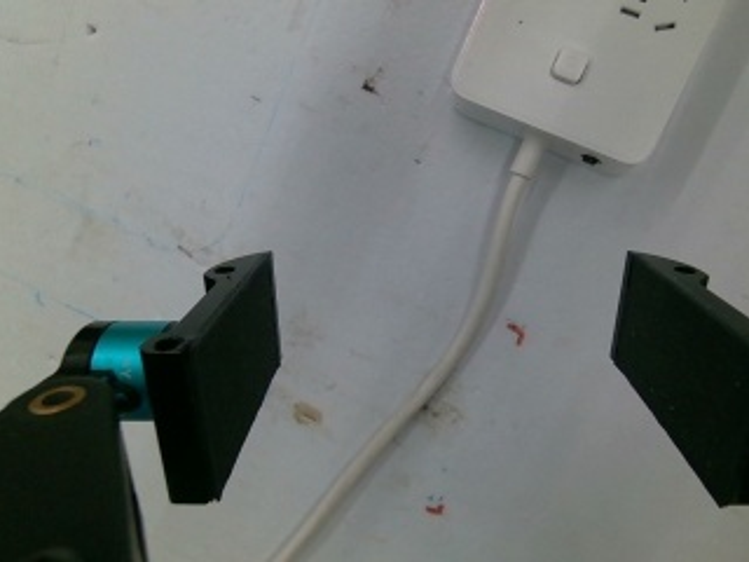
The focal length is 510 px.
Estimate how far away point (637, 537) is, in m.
0.231
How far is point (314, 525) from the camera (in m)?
0.256
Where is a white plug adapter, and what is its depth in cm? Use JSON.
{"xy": [572, 66], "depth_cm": 19.7}
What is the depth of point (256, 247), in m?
0.257
